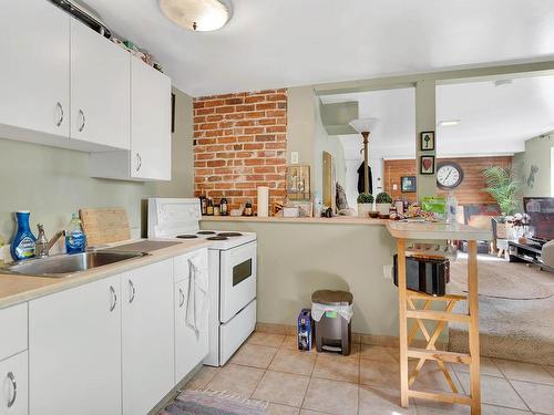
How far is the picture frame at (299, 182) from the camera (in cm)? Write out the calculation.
Edges: (297, 164), (297, 200)
Real size ≈ 34.2 cm
Size in the image = 200 − 164 = 36 px
Focal length ≈ 310 px
Distance = focal length × real size ÷ size in the image = 310 × 34.2 ÷ 36 = 294.5 cm
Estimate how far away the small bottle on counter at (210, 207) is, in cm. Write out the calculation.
Edges: (210, 197), (210, 215)
Real size ≈ 17.2 cm
Size in the image = 215 − 197 = 18 px
Distance = focal length × real size ÷ size in the image = 310 × 17.2 ÷ 18 = 296.2 cm
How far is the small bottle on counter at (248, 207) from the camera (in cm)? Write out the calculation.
Edges: (247, 199), (247, 216)
Real size ≈ 15.4 cm
Size in the image = 216 − 199 = 17 px
Distance = focal length × real size ÷ size in the image = 310 × 15.4 ÷ 17 = 280.8 cm
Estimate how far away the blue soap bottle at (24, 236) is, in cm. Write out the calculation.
Edges: (24, 211), (22, 260)
Real size ≈ 24.5 cm
Size in the image = √((24 − 22)² + (260 − 211)²) = 49 px
Distance = focal length × real size ÷ size in the image = 310 × 24.5 ÷ 49 = 155.0 cm
